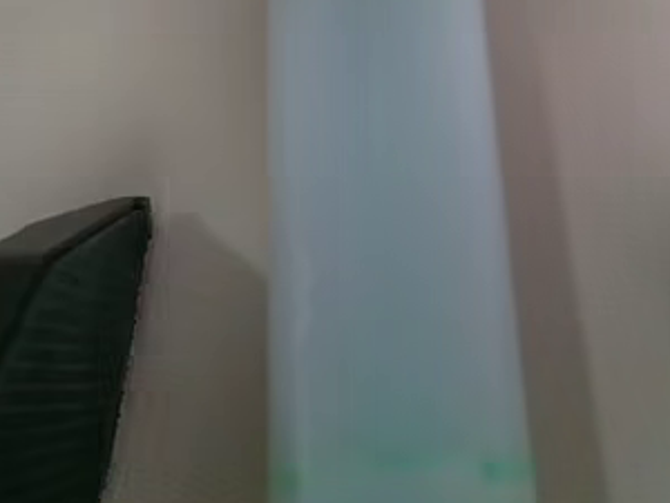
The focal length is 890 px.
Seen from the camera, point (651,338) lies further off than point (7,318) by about 2.7cm.
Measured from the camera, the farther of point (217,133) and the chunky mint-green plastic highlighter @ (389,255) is point (217,133).
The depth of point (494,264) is 8.3cm.
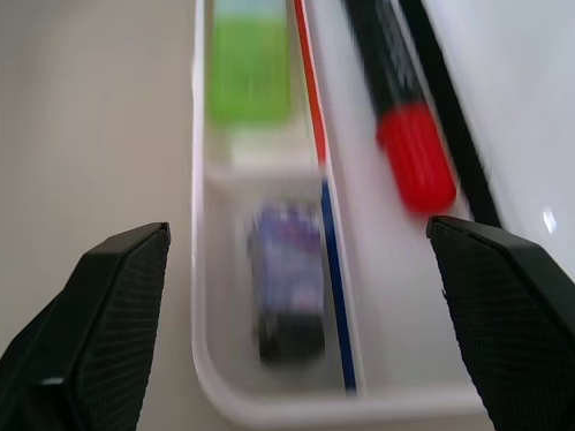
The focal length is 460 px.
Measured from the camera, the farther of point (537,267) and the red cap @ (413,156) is the red cap @ (413,156).
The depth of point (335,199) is 14.4cm.
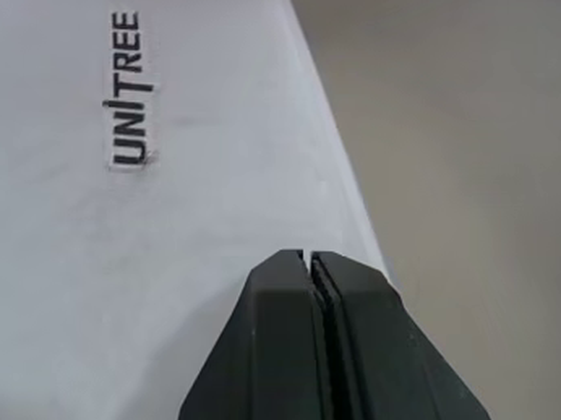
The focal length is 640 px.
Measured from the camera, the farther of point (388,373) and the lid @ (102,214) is the lid @ (102,214).
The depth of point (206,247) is 10.5cm.
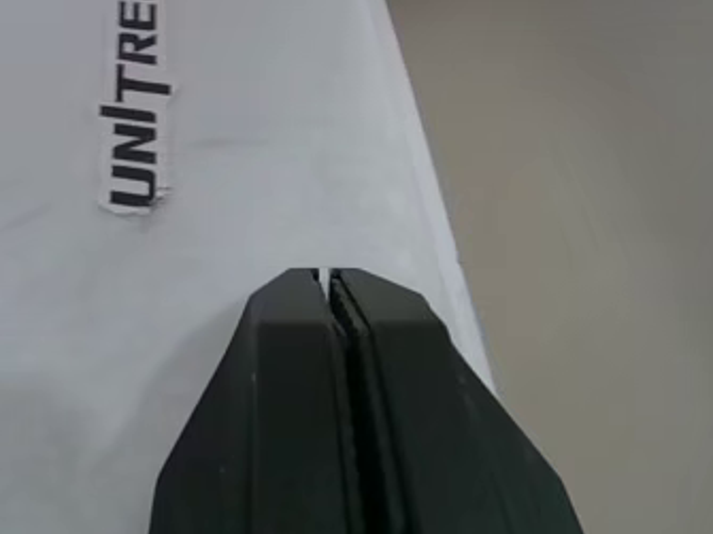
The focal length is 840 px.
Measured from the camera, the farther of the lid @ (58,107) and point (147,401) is the lid @ (58,107).
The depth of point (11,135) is 11.4cm.
